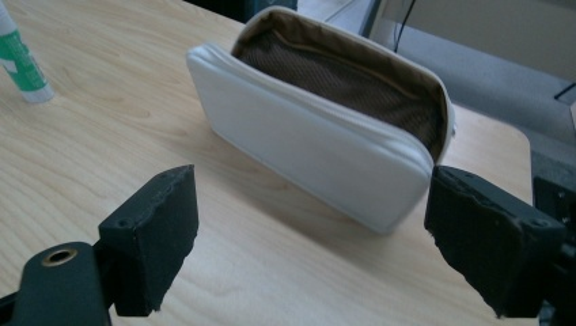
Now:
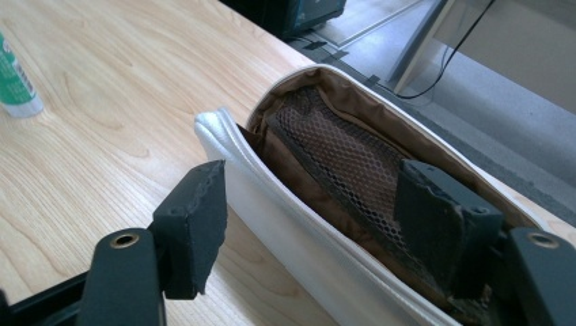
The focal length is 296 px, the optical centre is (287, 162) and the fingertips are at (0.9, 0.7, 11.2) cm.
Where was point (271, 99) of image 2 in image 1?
[240, 47]
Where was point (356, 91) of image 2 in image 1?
[300, 21]
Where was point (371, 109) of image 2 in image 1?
[312, 31]
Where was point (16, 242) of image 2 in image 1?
[62, 182]
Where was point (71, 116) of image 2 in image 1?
[78, 97]
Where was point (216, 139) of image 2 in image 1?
[206, 62]
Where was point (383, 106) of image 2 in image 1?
[320, 26]
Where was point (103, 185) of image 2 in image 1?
[119, 138]
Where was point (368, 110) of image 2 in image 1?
[311, 33]
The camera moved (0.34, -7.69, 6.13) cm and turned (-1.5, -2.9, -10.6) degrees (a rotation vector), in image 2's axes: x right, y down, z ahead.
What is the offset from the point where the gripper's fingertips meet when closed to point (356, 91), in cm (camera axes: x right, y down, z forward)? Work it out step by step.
Same point in image 1: (300, 21)
Lens distortion: small
Corrected for the turn = (300, 21) rotated by (1.5, 2.9, 10.6) degrees = (342, 17)
Parallax in y = 17 - 91 = -74 px
Pixels from centre = 17 - 162 = -145 px
Depth = (focal length * move down - pixels from centre * move ahead) / parallax = (296 * (-7.69) - (-145) * 6.13) / (-74) = (-2276.24 - (-888.85)) / (-74) = -1387.39 / (-74) = 18.7 cm
Right of the camera = (x - centre x) * depth / focal length = (356 - 287) * 18.7 / 296 = 4.4 cm
Down from the camera = (y - centre y) * depth / focal length = (91 - 162) * 18.7 / 296 = -4.5 cm
Offset = (right, down, depth) - fingertips = (4.4, -4.5, 18.7) - (0.9, 0.7, 11.2) = (3.5, -5.2, 7.5) cm
Between the fingers? no
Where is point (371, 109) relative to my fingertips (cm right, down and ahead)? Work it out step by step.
Same point in image 1: (312, 31)
Lens distortion: small
Corrected for the turn = (312, 31) rotated by (1.5, 2.9, 10.6) degrees = (352, 29)
Parallax in y = 29 - 109 = -80 px
Pixels from centre = 29 - 162 = -133 px
Depth = (focal length * move down - pixels from centre * move ahead) / parallax = (296 * (-7.69) - (-133) * 6.13) / (-80) = (-2276.24 - (-815.29)) / (-80) = -1460.95 / (-80) = 18.3 cm
Right of the camera = (x - centre x) * depth / focal length = (371 - 287) * 18.3 / 296 = 5.2 cm
Down from the camera = (y - centre y) * depth / focal length = (109 - 162) * 18.3 / 296 = -3.3 cm
Offset = (right, down, depth) - fingertips = (5.2, -3.3, 18.3) - (0.9, 0.7, 11.2) = (4.3, -4.0, 7.1) cm
Between the fingers? no
